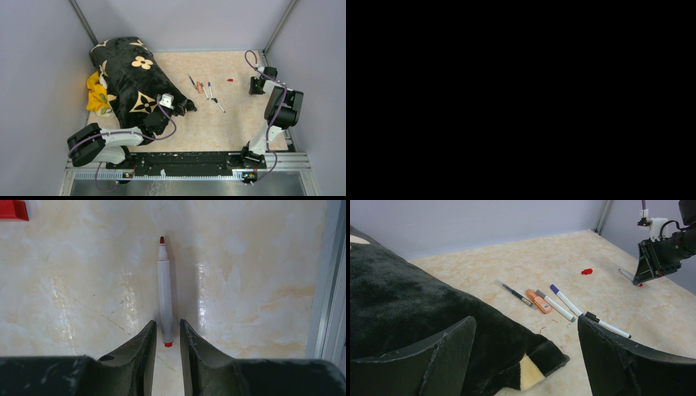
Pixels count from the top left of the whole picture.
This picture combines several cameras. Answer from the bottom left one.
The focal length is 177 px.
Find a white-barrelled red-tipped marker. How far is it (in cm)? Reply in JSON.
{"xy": [165, 287], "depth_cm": 14.3}
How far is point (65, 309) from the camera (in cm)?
15.0
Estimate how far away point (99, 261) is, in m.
0.14
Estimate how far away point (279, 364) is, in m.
0.03
